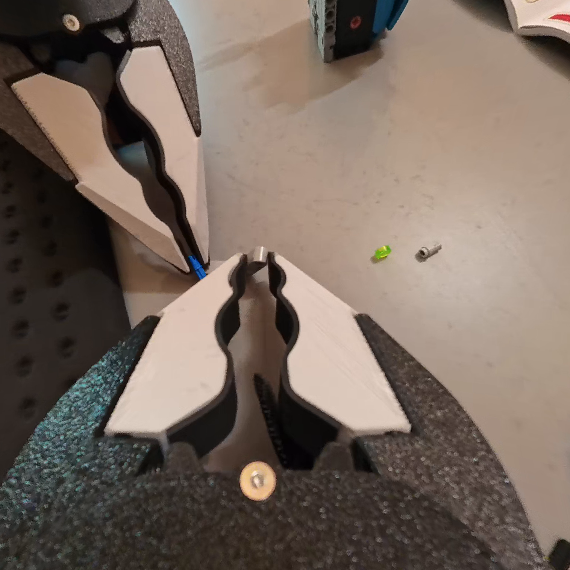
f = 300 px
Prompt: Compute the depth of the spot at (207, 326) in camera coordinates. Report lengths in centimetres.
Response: 8.9 cm

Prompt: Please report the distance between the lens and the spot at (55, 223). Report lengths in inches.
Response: 7.0 in

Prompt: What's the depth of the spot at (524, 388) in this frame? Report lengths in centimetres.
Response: 13.9 cm

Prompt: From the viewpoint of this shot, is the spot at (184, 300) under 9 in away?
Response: Yes

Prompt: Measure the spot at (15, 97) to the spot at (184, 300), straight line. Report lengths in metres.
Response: 0.106 m

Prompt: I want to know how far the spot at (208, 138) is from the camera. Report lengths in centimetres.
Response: 21.2 cm

